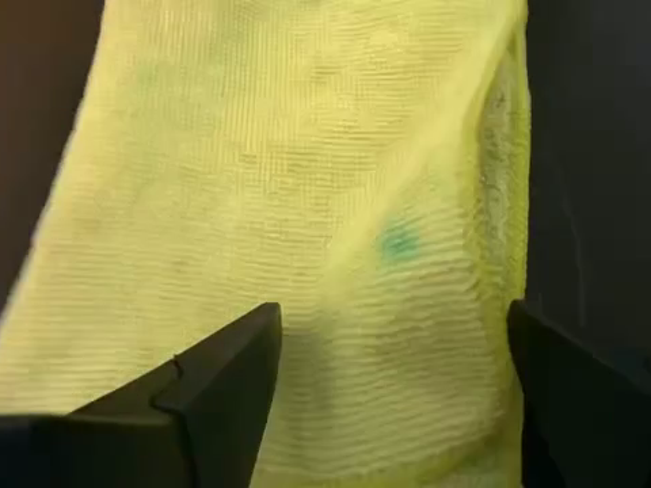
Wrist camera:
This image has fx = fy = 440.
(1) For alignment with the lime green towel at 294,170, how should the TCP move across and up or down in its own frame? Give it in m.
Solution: Left: 0.03 m, up: 0.03 m
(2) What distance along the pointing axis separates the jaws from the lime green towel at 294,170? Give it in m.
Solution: 0.04 m
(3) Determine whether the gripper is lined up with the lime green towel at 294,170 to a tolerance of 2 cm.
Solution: No
